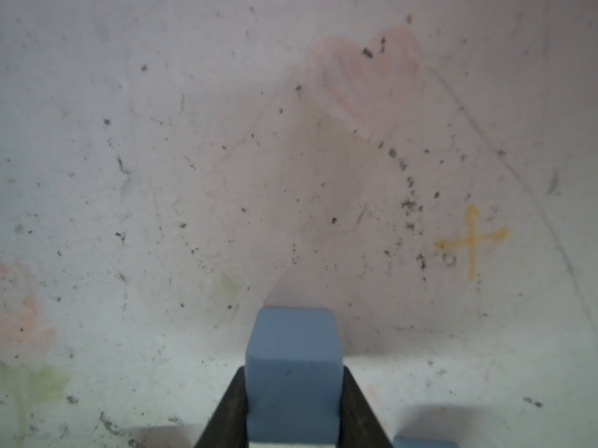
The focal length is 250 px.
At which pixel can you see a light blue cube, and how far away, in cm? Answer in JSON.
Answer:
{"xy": [292, 349], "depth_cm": 7.9}

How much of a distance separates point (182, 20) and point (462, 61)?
0.306 ft

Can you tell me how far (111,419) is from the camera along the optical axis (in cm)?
11.6

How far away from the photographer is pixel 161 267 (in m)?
0.10

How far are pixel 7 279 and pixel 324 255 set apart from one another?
0.14 m

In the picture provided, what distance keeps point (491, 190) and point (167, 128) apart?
119 millimetres

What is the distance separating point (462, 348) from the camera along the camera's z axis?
103 millimetres

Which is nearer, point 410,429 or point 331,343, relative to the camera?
point 331,343

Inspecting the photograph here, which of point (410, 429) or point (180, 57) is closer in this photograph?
point (180, 57)

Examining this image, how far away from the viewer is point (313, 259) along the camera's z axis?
9.9 centimetres

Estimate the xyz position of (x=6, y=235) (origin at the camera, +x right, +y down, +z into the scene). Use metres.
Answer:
(-0.122, 0.004, 0.101)

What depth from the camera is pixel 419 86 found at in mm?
87

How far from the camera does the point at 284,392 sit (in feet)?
0.24

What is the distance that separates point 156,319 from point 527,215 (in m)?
0.15

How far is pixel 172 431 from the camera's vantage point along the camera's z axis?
0.12 metres

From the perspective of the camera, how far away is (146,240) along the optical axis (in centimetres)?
9.9

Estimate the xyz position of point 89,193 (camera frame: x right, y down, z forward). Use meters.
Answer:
(-0.082, -0.011, 0.097)
